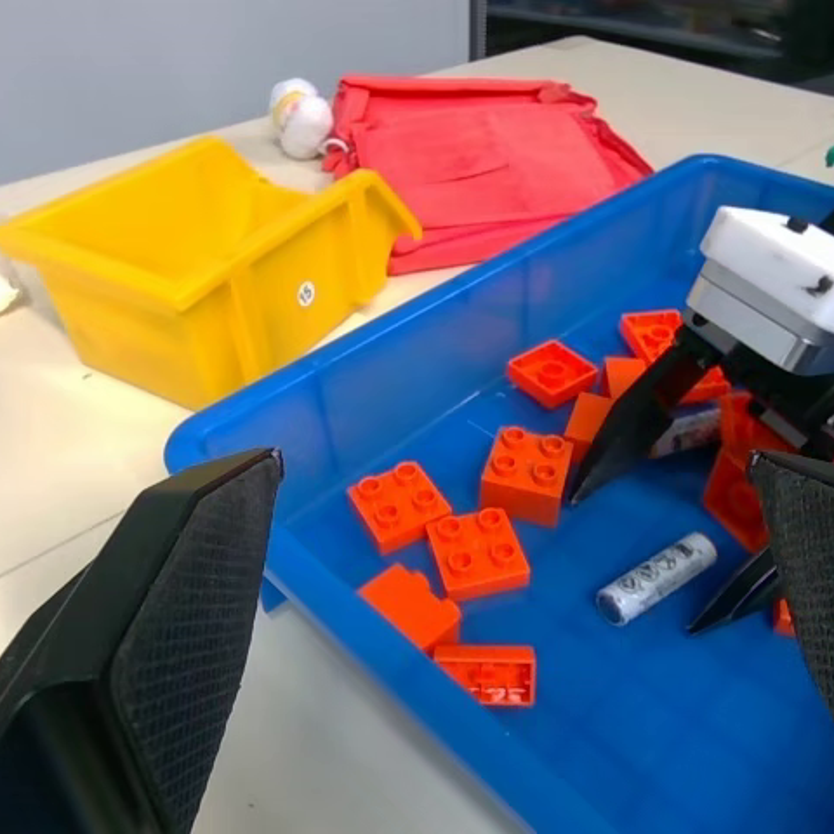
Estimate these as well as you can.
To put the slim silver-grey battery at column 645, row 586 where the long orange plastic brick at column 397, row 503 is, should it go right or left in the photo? left
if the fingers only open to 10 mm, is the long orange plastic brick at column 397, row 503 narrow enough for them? no
